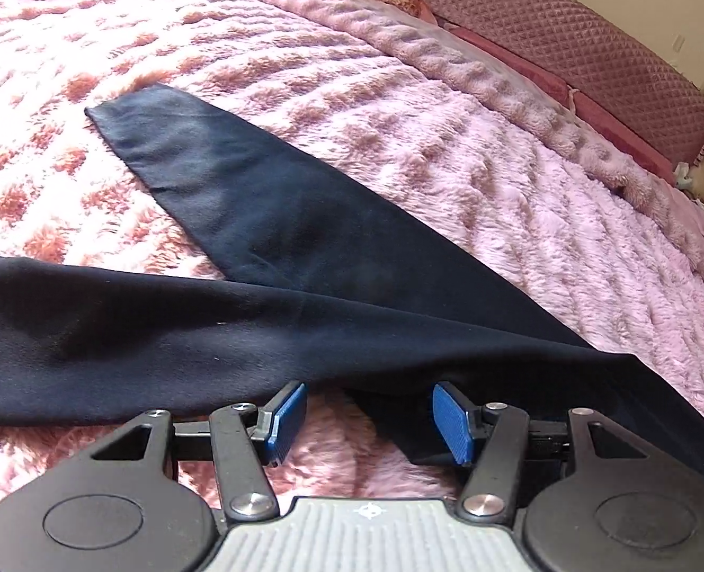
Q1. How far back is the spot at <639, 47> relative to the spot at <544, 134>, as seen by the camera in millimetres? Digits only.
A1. 545

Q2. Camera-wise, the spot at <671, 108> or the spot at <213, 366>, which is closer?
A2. spot at <213, 366>

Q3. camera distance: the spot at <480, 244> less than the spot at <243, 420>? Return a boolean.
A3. False

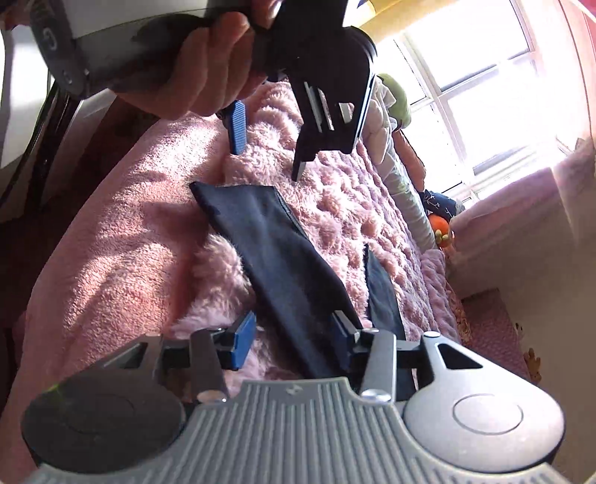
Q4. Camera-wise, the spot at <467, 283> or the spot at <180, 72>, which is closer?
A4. spot at <180, 72>

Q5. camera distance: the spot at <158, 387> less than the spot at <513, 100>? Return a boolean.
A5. True

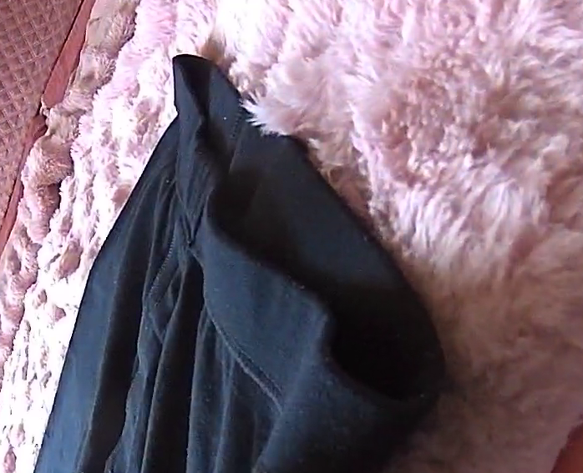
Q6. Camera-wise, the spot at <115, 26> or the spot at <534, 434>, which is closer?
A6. spot at <534, 434>

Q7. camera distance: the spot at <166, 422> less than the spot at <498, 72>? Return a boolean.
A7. False

